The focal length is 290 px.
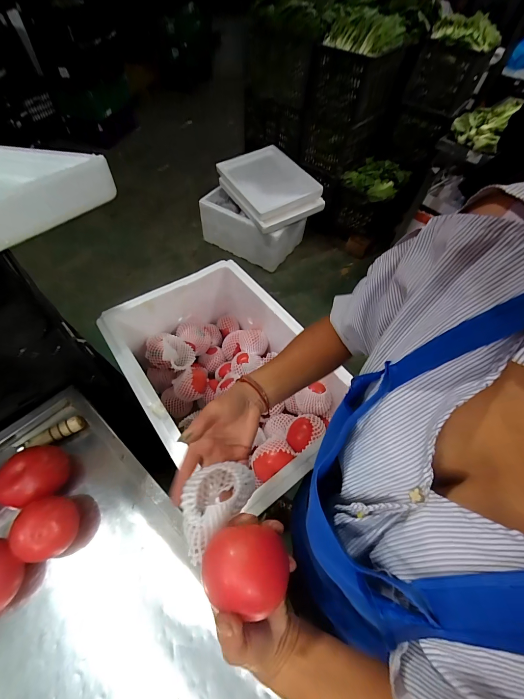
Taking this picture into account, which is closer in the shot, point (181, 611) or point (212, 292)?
point (181, 611)

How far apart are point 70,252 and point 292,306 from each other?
1.327m

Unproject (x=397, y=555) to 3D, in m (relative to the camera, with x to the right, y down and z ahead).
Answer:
(0.092, 0.140, 0.196)

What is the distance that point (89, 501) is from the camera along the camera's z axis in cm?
43.2

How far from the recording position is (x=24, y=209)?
1.103ft

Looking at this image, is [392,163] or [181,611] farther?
[392,163]

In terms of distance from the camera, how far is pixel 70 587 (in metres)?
0.393

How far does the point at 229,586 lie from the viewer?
0.740 ft

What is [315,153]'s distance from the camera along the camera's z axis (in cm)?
177.7

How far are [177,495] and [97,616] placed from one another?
0.759 ft

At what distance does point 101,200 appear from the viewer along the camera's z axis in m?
0.374

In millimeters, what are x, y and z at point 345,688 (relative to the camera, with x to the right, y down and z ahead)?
(70, 284, 241)

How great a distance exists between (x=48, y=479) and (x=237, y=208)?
1745 millimetres

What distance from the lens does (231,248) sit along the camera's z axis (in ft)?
6.373

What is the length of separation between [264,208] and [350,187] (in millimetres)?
565

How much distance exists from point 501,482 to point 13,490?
55.2cm

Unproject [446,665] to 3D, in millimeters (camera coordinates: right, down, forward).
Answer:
(104, 177, 161)

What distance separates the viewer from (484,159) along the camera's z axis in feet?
3.946

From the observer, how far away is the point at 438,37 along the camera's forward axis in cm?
142.4

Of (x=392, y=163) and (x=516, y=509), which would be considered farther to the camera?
(x=392, y=163)

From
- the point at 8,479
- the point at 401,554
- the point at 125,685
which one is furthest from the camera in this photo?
the point at 8,479

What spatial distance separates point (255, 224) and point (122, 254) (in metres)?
0.872

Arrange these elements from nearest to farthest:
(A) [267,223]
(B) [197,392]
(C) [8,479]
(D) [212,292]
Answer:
(C) [8,479] < (B) [197,392] < (D) [212,292] < (A) [267,223]
